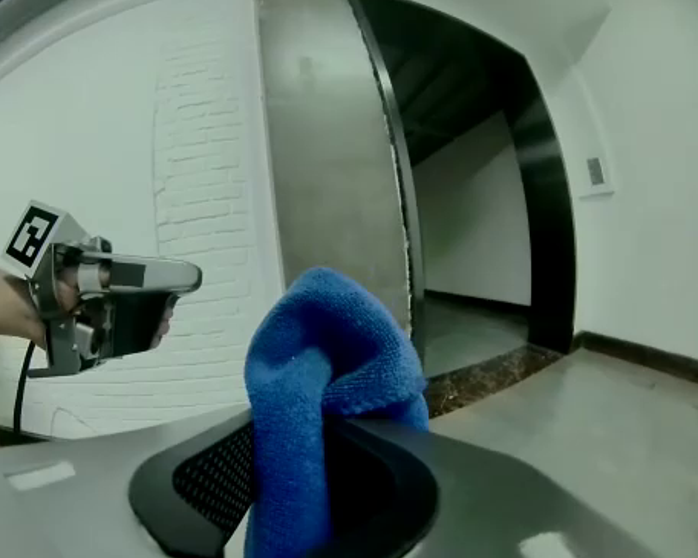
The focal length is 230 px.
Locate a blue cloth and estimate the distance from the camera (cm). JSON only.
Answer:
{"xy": [317, 372], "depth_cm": 9.2}

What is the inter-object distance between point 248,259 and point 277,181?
0.318 metres

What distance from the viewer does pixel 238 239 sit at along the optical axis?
76.5 centimetres

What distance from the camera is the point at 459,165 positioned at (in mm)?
3396

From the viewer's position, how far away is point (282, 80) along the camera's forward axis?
1.930 ft

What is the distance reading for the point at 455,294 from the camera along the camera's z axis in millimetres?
3871

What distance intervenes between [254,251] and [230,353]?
40.7 centimetres

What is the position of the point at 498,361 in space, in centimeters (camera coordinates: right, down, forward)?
(119.2, 61.6, 168.0)

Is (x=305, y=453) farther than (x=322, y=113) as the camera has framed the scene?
No

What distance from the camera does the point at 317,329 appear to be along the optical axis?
98 mm

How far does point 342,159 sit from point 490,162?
319.6 centimetres

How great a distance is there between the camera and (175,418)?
27.58 inches

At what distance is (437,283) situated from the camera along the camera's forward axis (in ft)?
13.974

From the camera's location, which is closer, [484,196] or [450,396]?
[450,396]

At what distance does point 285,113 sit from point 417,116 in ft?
9.924

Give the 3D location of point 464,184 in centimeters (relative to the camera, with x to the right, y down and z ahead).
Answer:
(178.1, -142.1, 337.9)

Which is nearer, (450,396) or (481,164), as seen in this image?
(450,396)

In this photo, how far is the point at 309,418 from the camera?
0.080m
